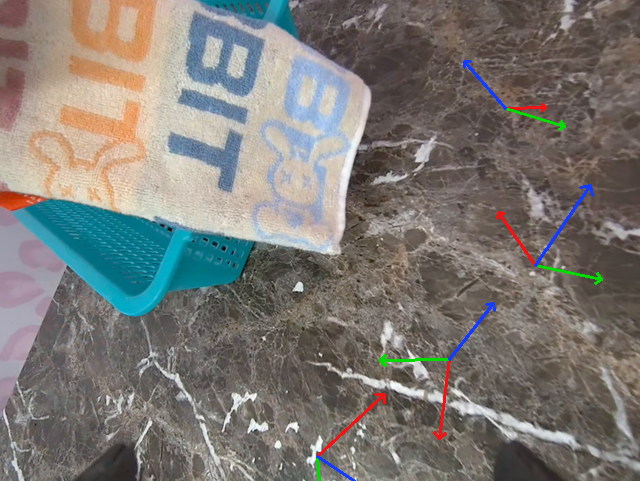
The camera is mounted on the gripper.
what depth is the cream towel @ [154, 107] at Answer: 8.6 inches
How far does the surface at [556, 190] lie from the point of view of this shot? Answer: 9.3 inches
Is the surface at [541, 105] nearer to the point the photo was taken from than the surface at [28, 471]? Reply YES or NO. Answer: YES
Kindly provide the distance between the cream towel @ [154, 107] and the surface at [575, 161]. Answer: 10.2 inches
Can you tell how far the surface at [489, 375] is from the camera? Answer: 9.0 inches
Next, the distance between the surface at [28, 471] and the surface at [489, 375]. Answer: 21.3 inches
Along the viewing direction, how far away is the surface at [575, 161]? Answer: 9.3 inches
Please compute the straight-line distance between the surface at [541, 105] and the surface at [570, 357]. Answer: 6.0 inches
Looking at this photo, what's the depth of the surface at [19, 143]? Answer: 8.3 inches
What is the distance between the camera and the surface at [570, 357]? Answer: 8.3 inches
